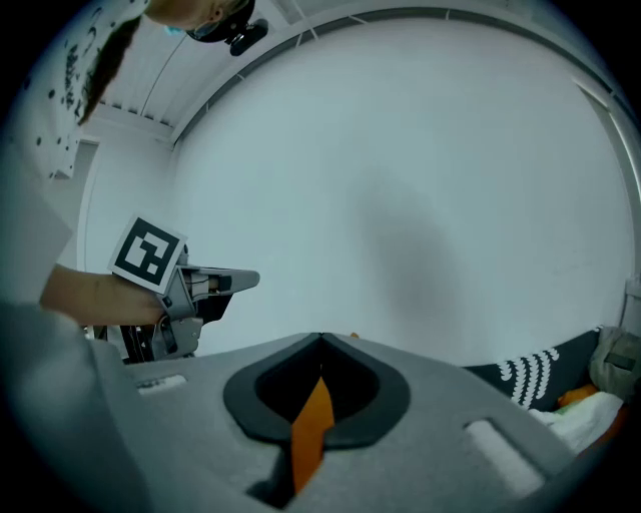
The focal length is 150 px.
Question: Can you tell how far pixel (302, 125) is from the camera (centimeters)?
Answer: 54.3 cm

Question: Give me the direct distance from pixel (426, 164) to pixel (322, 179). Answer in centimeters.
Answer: 35.2 cm

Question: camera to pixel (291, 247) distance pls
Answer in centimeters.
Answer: 56.7 cm

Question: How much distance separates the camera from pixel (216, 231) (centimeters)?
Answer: 77.5 cm

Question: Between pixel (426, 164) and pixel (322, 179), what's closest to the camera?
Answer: pixel (426, 164)

